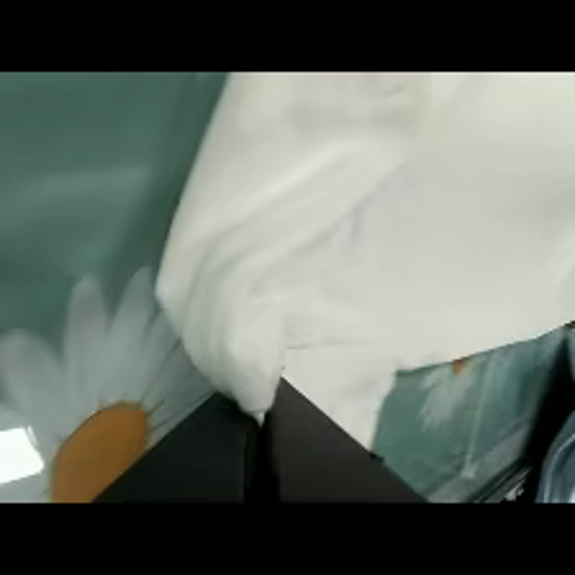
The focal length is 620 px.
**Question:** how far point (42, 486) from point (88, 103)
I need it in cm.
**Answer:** ~11.7 centimetres

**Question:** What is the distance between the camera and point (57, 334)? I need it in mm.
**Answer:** ~174 millimetres

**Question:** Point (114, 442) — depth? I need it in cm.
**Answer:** ~20.8 centimetres

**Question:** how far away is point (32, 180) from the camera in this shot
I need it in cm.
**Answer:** ~14.9 centimetres

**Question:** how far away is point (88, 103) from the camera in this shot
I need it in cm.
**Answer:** ~15.1 centimetres

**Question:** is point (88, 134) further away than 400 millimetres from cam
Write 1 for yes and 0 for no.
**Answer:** 0

